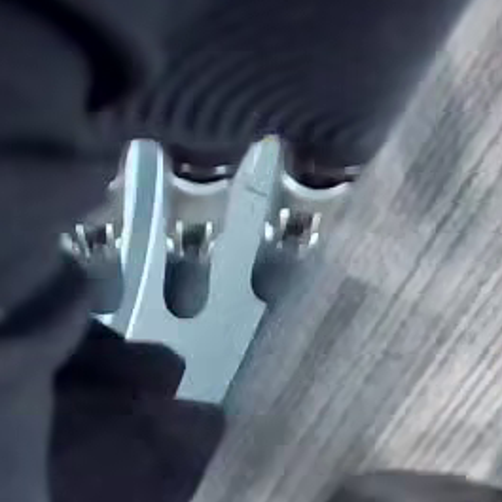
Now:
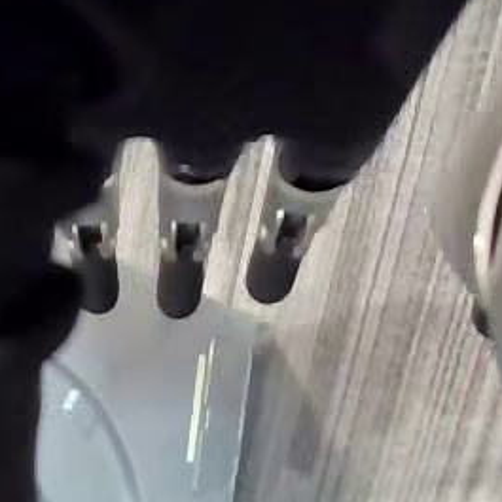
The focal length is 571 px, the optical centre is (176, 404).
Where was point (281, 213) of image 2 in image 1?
on the gripper
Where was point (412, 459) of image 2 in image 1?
out of view
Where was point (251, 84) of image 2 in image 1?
on the gripper
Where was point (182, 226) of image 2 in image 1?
on the gripper
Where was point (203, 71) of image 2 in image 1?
on the gripper
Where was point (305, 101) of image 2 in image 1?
on the gripper
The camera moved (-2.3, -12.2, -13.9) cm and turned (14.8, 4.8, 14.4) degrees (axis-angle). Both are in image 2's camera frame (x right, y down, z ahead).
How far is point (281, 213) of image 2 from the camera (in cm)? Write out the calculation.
Match in image 1: it moves with the camera, so can't triangulate
Depth by eye ≈ 14.0 cm
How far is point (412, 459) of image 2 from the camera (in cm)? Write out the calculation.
Match in image 1: out of view, so can't triangulate
Depth by eye ≈ 54.5 cm
